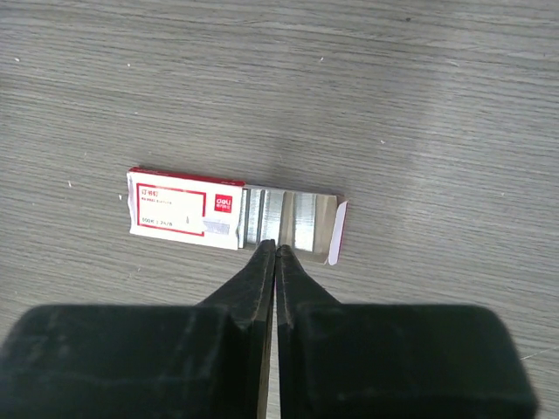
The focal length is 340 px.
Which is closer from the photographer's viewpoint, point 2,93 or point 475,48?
point 475,48

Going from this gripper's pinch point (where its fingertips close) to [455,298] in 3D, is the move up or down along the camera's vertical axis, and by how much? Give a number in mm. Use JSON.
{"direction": "down", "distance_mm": 35}

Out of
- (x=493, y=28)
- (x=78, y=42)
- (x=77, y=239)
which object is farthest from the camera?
(x=77, y=239)

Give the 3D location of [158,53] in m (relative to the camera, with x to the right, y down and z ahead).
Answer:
(-0.067, -0.085, 0.185)

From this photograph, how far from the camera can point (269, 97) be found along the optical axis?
0.184 meters

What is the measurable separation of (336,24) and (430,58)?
1.94 inches

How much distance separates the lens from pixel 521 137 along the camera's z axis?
0.565ft

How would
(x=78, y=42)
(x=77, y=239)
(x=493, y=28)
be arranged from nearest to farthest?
(x=493, y=28)
(x=78, y=42)
(x=77, y=239)

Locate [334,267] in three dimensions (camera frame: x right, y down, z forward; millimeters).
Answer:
(33, 35, 206)

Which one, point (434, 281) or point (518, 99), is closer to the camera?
point (518, 99)

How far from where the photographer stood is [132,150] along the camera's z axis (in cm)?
20.3

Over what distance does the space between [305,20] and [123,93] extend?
0.357 feet

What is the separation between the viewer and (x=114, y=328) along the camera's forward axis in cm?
3.3

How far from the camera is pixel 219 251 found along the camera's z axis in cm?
21.4

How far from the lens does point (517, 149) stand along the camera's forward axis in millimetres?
174

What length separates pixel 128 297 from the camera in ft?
0.768

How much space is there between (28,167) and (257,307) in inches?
8.43

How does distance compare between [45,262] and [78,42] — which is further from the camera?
[45,262]

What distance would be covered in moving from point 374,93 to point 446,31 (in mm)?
43

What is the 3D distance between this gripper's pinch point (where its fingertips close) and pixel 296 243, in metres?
0.058

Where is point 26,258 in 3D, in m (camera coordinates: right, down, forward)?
(-0.178, 0.035, 0.237)

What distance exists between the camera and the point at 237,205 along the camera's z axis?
19.4cm

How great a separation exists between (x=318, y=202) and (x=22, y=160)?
19.0 centimetres

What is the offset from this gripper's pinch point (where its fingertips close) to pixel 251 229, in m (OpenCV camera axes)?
(-0.015, -0.006, 0.057)

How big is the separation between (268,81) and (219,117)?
3.3 cm

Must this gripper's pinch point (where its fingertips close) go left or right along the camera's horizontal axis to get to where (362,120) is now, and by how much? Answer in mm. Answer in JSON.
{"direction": "right", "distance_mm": 46}

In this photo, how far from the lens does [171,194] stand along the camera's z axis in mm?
196
